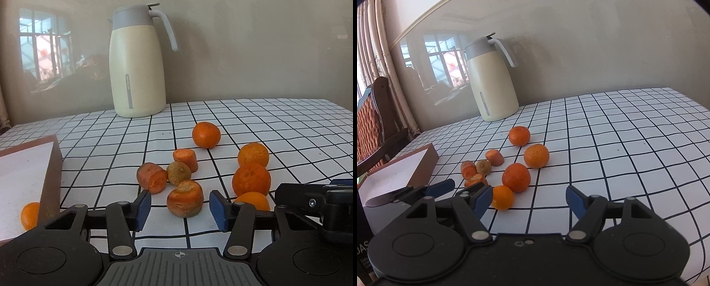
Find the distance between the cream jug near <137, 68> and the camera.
~40.4 centimetres

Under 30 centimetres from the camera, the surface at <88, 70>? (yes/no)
no

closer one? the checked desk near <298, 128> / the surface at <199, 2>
the checked desk near <298, 128>

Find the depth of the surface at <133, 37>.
~37.8 centimetres

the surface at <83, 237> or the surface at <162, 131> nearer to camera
the surface at <83, 237>

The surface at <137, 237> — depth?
~15.4 centimetres

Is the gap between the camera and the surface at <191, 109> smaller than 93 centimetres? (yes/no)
yes

